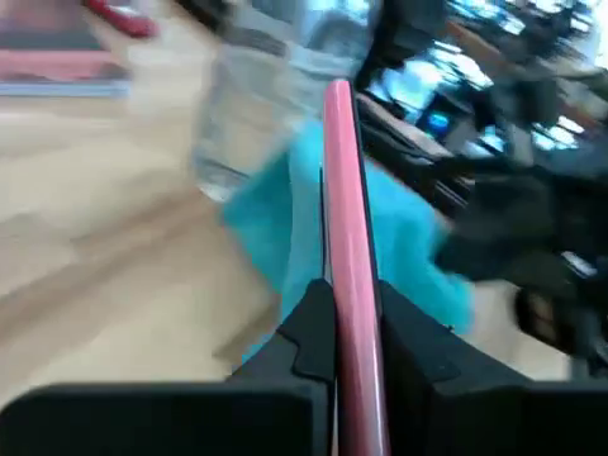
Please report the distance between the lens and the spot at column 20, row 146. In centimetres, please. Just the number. 27.3
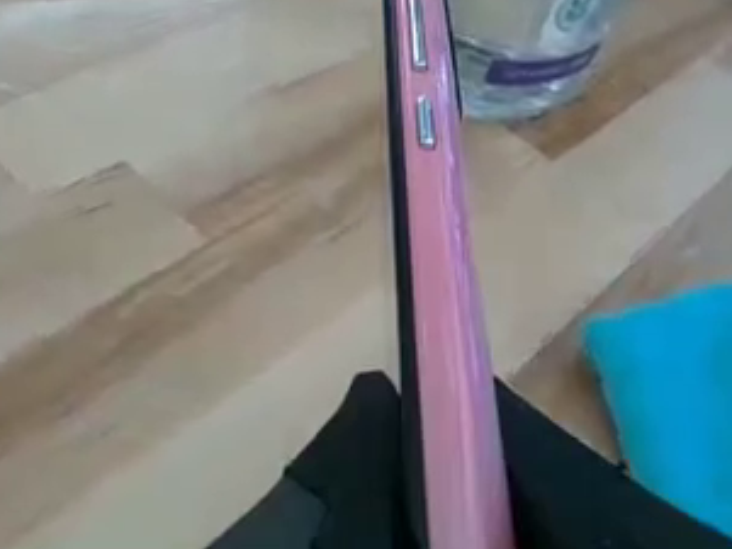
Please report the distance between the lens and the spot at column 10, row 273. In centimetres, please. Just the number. 21.8
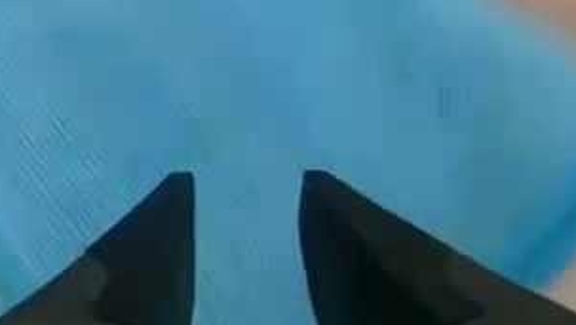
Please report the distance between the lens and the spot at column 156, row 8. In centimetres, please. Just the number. 19.0
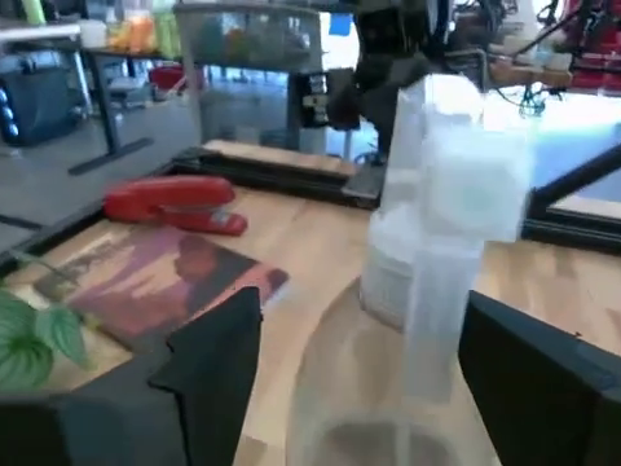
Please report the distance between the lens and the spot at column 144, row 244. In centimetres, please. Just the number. 49.3
